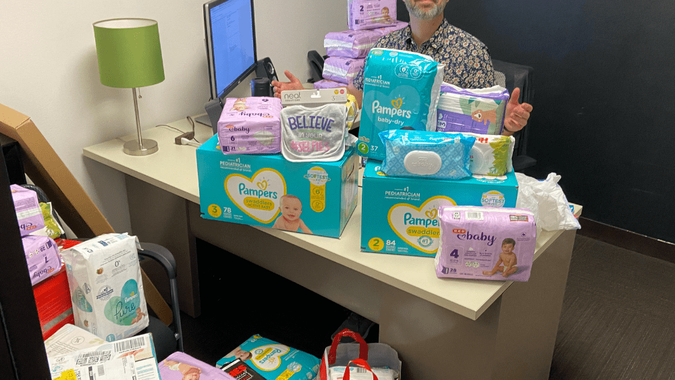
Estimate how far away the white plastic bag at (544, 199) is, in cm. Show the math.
Opposite edges: (515, 172), (580, 227)
Real size ~ 25.6 cm
Apparent size = sqrt((580 - 515)**2 + (227 - 172)**2) = 85 px
Focal length ~ 550 px
Depth = focal length * real size / apparent size = 550 * 25.6 / 85 = 165.6 cm
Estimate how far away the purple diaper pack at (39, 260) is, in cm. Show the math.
Opposite edges: (27, 235), (38, 283)
Real size ~ 14.1 cm
Apparent size = sqrt((38 - 27)**2 + (283 - 235)**2) = 49 px
Depth = focal length * real size / apparent size = 550 * 14.1 / 49 = 158.3 cm
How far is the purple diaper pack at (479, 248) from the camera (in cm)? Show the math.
Opposite edges: (439, 243), (535, 243)
Real size ~ 25.0 cm
Apparent size = 535 - 439 = 96 px
Depth = focal length * real size / apparent size = 550 * 25.0 / 96 = 143.2 cm
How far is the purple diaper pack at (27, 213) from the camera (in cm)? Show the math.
Opposite edges: (14, 184), (25, 235)
Real size ~ 16.1 cm
Apparent size = sqrt((25 - 14)**2 + (235 - 184)**2) = 52 px
Depth = focal length * real size / apparent size = 550 * 16.1 / 52 = 170.3 cm
